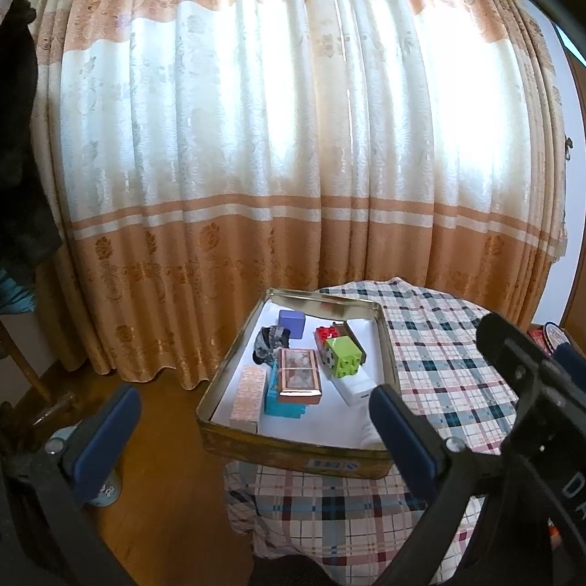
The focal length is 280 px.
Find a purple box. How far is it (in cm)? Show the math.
Pixel: (292, 322)
Edge pixels: (276, 322), (304, 326)
Apparent size = √((304 - 276)² + (326 - 322)²) = 28 px
Physical size ≈ 4.1 cm
Distance = focal length · physical size / apparent size = 280 · 4.1 / 28 = 41.0 cm
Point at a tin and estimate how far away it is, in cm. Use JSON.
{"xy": [292, 453], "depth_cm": 21.3}
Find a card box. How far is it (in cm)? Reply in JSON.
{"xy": [299, 374], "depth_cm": 27.5}
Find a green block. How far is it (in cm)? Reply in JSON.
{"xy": [345, 357], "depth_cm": 29.5}
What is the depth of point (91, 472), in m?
0.06
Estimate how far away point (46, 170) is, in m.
0.68
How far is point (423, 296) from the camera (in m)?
0.51
